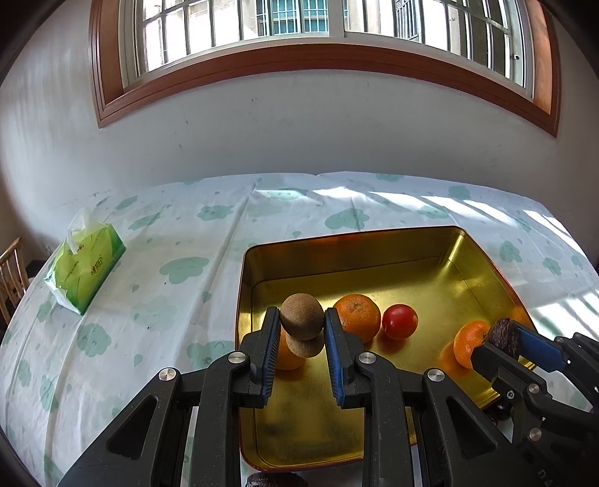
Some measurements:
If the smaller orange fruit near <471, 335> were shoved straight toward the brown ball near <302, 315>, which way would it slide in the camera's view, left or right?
left
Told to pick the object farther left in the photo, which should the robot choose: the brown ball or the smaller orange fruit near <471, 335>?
the brown ball
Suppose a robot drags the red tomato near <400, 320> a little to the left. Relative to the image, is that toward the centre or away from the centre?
toward the centre
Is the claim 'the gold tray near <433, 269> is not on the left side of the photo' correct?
yes
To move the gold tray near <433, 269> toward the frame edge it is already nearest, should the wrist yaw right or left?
left
